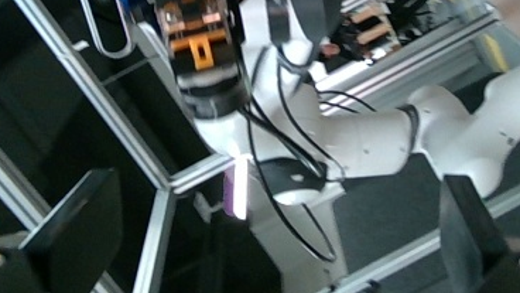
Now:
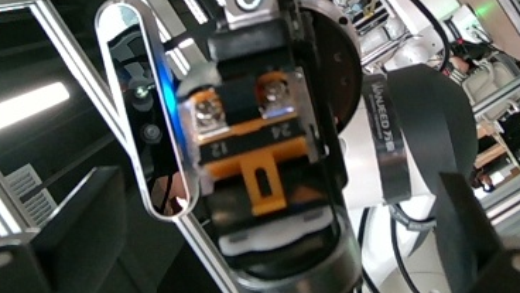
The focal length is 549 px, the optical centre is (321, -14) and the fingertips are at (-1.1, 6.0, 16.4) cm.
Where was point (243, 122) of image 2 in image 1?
[192, 22]
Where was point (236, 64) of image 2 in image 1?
out of view
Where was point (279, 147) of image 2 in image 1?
[211, 35]
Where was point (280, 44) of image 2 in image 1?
out of view
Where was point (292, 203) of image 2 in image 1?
[216, 63]
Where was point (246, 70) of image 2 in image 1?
out of view
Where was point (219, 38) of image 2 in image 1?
out of view
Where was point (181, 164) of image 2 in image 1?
[124, 19]
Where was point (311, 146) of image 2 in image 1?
[227, 32]
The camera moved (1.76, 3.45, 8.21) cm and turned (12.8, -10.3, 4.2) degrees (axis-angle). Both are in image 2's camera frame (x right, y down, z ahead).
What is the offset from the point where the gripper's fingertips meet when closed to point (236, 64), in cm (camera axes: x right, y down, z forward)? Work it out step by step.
In image 1: out of view, so can't triangulate
Depth by eye ≈ 18.5 cm
Right of the camera = (x - centre x) × depth / focal length = (236 - 321) × 18.5 / 549 = -2.9 cm
Down from the camera = (y - centre y) × depth / focal length = (64 - (-14)) × 18.5 / 549 = 2.6 cm
Offset = (right, down, depth) - fingertips = (-2.9, 2.6, 18.5) - (-1.1, 6.0, 16.4) = (-1.8, -3.4, 2.1) cm
Between the fingers? no
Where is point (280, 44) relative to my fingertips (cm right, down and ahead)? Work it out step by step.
In image 1: out of view, so can't triangulate
Depth by eye ≈ 18.9 cm
Right of the camera = (x - centre x) × depth / focal length = (280 - 321) × 18.9 / 549 = -1.4 cm
Down from the camera = (y - centre y) × depth / focal length = (44 - (-14)) × 18.9 / 549 = 2.0 cm
Offset = (right, down, depth) - fingertips = (-1.4, 2.0, 18.9) - (-1.1, 6.0, 16.4) = (-0.3, -4.0, 2.5) cm
Between the fingers? no
